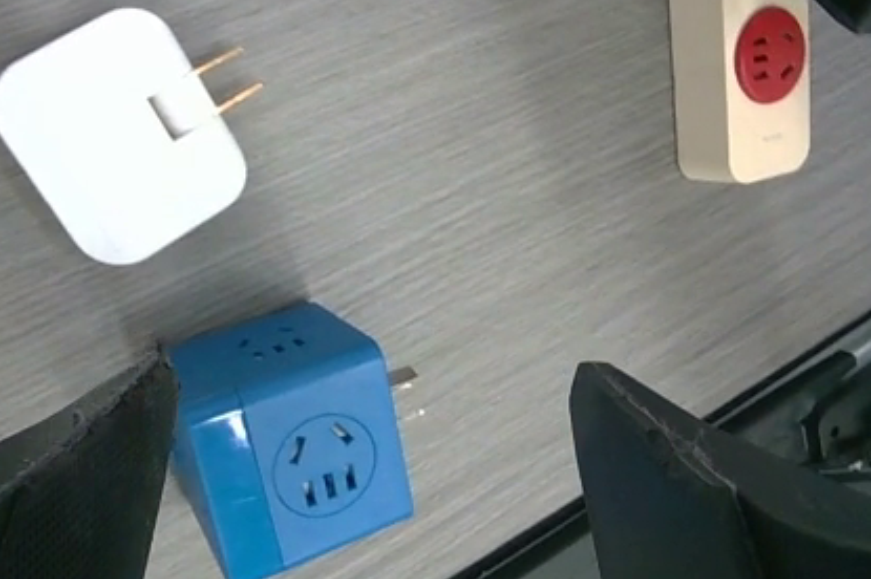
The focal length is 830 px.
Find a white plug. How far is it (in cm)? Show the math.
Position in the image: (105, 116)
Edges: (78, 29), (200, 222)
Apparent size = √((200 - 78)² + (222 - 29)²) = 228 px
Physical size ≈ 6.3 cm
Distance from the camera = focal length · physical size / apparent size = 830 · 6.3 / 228 = 22.9 cm
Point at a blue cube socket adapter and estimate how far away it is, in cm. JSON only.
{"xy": [286, 441], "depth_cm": 22.7}
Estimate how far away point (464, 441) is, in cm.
32.6
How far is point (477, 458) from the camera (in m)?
0.330
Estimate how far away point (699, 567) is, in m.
0.092
